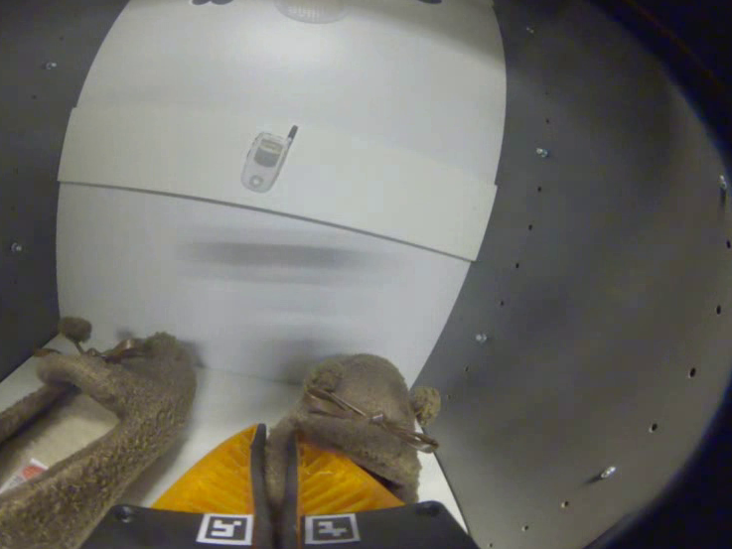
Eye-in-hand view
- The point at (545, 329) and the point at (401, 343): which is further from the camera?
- the point at (401, 343)
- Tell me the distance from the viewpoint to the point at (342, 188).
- 0.224 m
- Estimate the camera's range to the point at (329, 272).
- 0.240 m
